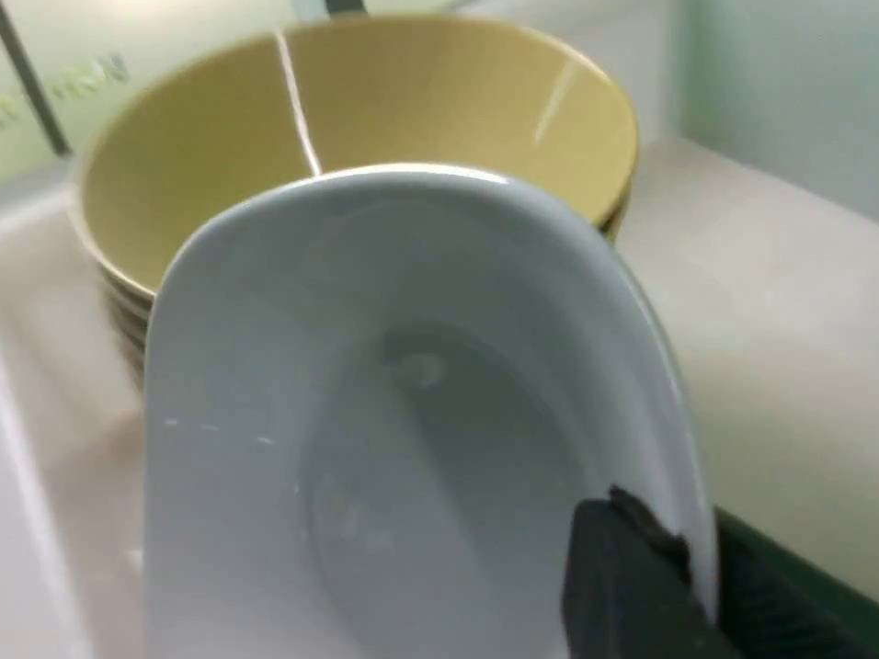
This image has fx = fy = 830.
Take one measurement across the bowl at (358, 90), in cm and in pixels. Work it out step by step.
Actual span ≈ 21.2 cm
Opposite edges: (80, 189), (625, 95)
Span in the image = √((625 − 80)² + (189 − 95)²) = 553 px
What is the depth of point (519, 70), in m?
0.36
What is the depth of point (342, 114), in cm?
40.2
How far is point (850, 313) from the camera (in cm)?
46.5
